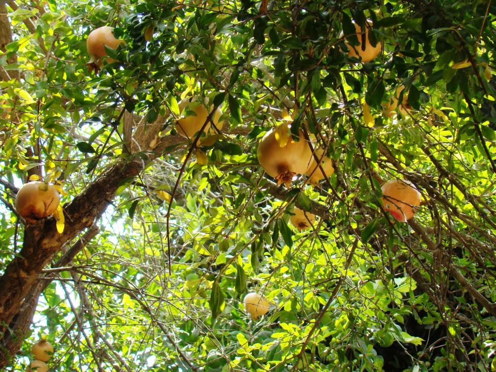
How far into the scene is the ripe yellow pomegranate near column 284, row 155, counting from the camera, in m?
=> approximately 1.054m
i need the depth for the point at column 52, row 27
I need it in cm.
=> approximately 137.2cm
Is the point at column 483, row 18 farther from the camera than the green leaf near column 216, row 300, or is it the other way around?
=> the green leaf near column 216, row 300
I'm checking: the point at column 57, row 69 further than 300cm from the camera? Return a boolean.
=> false
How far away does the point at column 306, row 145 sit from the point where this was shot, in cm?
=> approximately 108.7cm
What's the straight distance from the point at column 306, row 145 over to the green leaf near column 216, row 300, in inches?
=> approximately 11.0in
